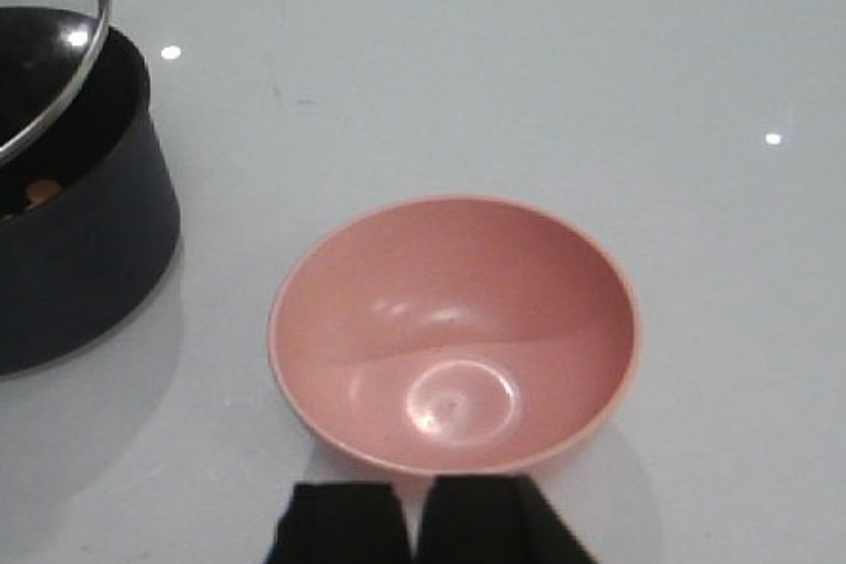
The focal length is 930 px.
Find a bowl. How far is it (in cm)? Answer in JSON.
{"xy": [455, 335], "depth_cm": 40.5}
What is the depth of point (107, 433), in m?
0.398
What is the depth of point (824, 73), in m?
0.533
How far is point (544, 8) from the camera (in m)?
0.601
